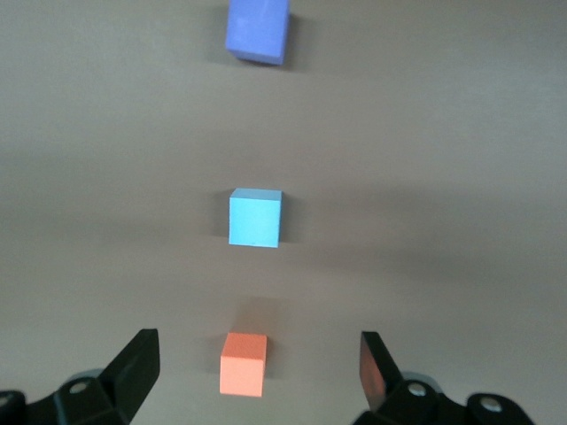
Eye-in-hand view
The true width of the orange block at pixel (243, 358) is 6.2 centimetres.
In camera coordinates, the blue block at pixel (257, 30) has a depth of 36.1 centimetres.
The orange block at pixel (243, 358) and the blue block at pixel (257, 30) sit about 41.6 centimetres from each other.
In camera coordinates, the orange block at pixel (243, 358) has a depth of 48.1 centimetres.
